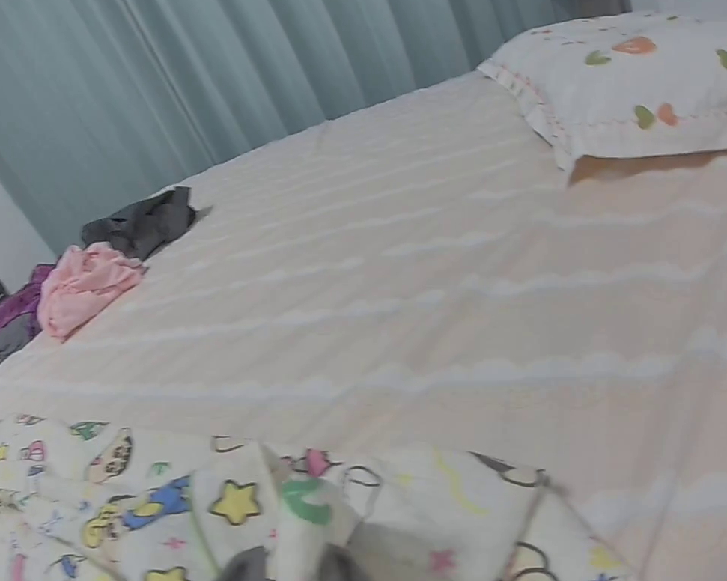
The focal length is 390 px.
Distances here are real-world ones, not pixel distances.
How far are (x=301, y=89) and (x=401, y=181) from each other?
1179 mm

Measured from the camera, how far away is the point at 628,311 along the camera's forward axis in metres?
0.21

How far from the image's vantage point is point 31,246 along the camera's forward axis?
6.853ft

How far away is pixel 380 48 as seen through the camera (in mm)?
1323

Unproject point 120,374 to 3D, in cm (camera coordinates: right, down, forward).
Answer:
(-24.7, 8.2, 33.9)

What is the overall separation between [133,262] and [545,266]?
0.62m

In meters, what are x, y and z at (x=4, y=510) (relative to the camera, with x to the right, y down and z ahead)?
(-0.289, 0.174, 0.196)

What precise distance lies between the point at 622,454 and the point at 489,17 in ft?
5.00

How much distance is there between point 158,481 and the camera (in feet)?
0.67

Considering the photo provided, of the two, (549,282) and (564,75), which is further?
(564,75)

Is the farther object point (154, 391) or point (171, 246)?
point (171, 246)

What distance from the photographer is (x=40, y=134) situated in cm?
166.9

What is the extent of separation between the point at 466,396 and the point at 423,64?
56.88 inches

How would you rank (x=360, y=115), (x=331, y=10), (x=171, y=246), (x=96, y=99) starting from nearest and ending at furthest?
1. (x=171, y=246)
2. (x=360, y=115)
3. (x=331, y=10)
4. (x=96, y=99)

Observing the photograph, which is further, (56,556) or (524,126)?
(524,126)

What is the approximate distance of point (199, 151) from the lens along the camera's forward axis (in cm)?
164.7

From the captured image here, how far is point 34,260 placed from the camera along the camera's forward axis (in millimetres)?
2094

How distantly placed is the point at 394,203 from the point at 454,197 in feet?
0.23

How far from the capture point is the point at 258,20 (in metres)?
1.31

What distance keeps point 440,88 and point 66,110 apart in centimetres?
186.7

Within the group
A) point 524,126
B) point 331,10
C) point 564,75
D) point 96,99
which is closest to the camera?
point 564,75

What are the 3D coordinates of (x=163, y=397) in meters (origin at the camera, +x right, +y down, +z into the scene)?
(-0.162, 0.086, 0.280)

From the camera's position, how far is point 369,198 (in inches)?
19.18
